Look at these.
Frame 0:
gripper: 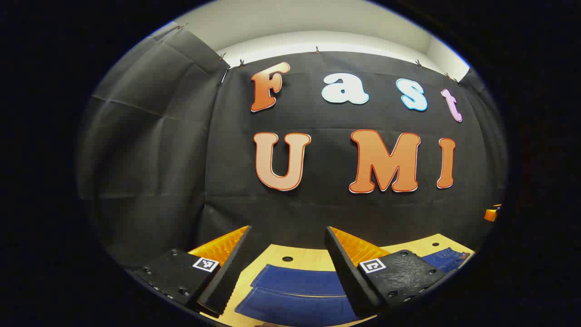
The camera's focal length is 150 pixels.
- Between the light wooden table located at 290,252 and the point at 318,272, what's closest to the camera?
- The point at 318,272 is closer to the camera.
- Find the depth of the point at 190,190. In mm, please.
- 684 mm or so.
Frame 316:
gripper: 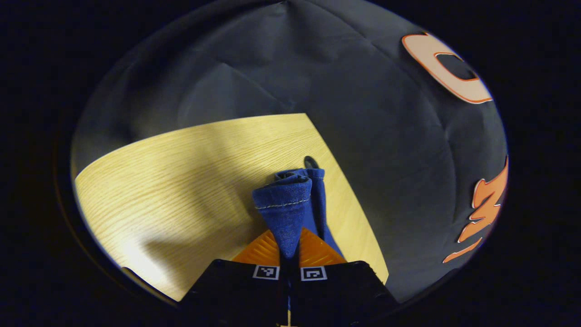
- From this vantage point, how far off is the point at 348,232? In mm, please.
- It's roughly 334 mm from the lens.
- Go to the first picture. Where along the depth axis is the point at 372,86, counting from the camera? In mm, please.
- It's roughly 546 mm from the lens.
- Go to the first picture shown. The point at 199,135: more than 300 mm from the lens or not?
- Yep.
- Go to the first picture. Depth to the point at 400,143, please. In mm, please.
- 523 mm, roughly.
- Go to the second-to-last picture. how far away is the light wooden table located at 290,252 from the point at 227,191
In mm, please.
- They're about 554 mm apart.
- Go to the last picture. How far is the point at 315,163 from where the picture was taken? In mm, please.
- The camera is 353 mm from the point at 315,163.
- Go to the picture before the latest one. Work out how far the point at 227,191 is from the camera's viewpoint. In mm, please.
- The camera is 777 mm from the point at 227,191.
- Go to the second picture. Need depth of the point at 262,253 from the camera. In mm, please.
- 89 mm.
